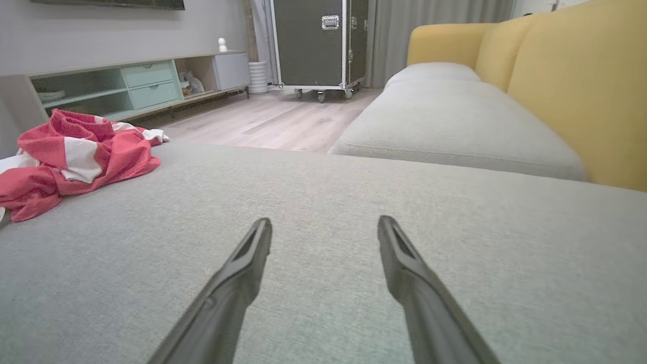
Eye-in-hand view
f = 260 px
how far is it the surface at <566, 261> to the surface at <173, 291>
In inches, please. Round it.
13 inches
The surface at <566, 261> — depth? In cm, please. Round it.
21 centimetres
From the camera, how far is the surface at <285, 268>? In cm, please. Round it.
22 centimetres
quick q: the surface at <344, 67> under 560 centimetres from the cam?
yes
